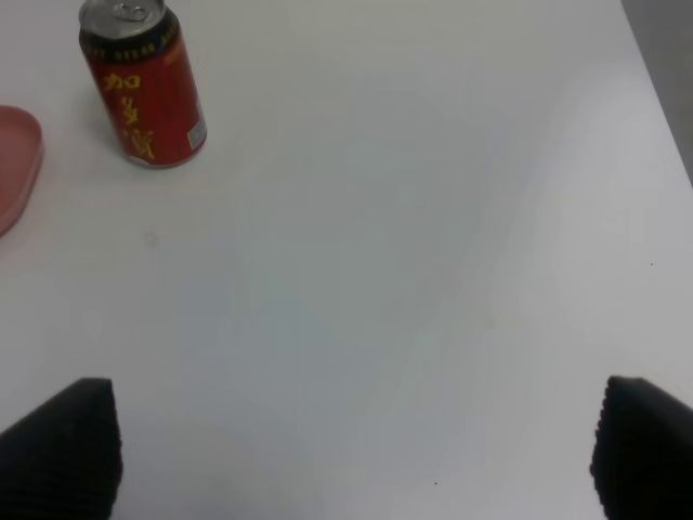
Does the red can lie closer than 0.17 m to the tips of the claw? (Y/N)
N

